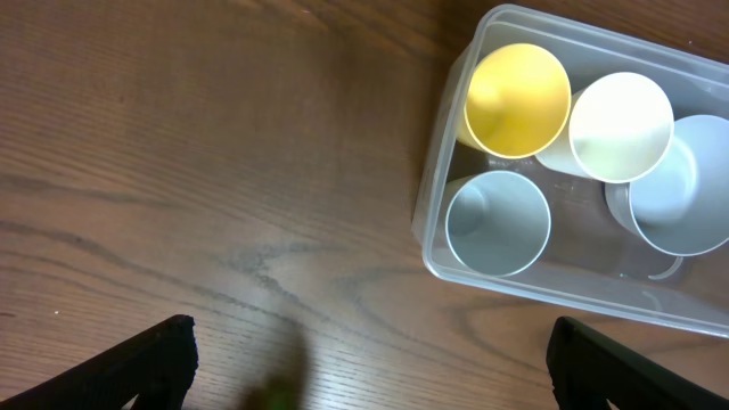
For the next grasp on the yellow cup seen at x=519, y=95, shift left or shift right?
Easy: right.
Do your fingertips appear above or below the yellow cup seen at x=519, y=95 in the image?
The fingertips appear below the yellow cup seen at x=519, y=95 in the image.
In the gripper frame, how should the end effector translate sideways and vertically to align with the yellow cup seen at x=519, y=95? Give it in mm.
The gripper should go 122 mm to the right and 22 mm up.
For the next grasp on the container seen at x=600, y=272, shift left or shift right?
Easy: right.
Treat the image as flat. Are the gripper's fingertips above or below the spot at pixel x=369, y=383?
The gripper's fingertips appear above the spot at pixel x=369, y=383 in the image.
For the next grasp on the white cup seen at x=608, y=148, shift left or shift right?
Easy: right.
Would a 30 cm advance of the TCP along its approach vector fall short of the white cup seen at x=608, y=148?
No
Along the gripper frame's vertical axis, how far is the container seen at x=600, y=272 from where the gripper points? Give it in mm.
The gripper's vertical error to the container seen at x=600, y=272, expressed in its own frame, is 149 mm down.
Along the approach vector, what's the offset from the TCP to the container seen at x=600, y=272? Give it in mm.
Approximately 228 mm.
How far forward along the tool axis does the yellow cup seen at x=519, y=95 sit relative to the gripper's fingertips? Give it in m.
Approximately 0.234 m.
